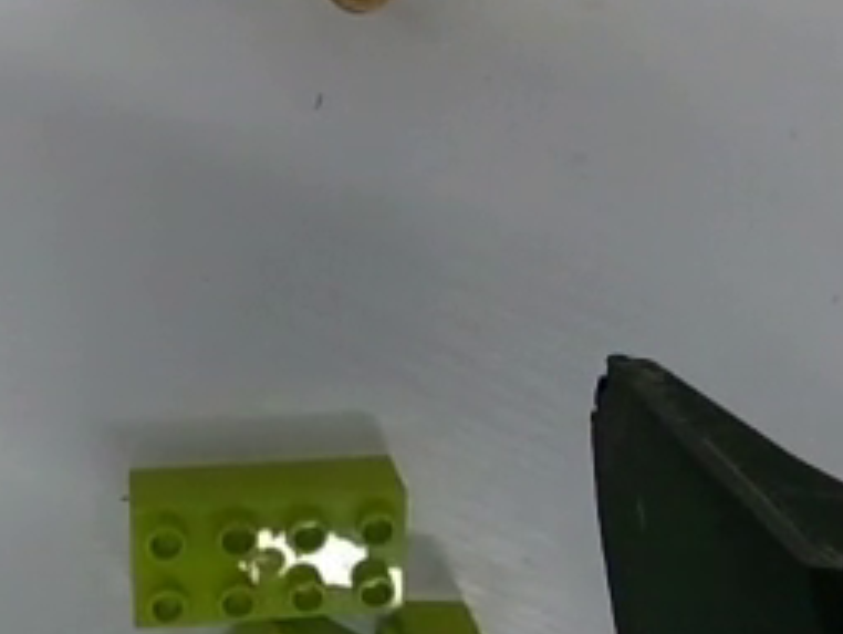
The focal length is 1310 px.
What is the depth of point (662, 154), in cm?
30.3
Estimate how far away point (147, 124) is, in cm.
28.5
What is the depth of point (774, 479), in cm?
10.2
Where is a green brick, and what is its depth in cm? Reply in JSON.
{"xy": [270, 542], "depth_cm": 29.5}
